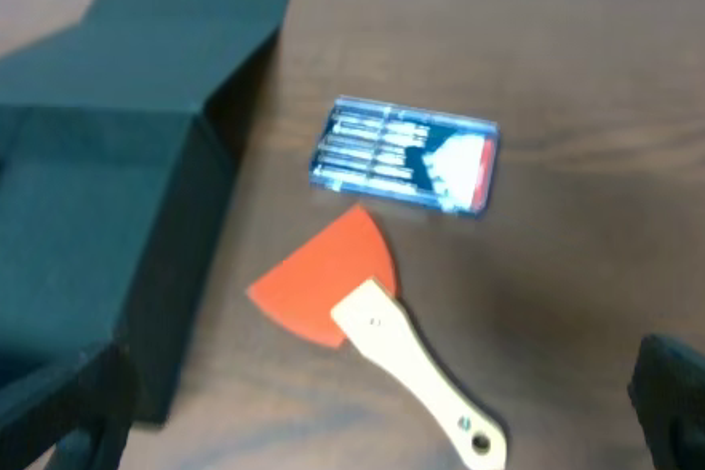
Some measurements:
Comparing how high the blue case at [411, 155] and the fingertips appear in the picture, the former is higher.
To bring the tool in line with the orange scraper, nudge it left.
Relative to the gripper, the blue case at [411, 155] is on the right.
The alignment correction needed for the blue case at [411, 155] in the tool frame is 0.02 m to the right and 0.07 m down.
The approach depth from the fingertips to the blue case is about 0.29 m.
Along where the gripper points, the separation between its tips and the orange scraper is 0.20 m.
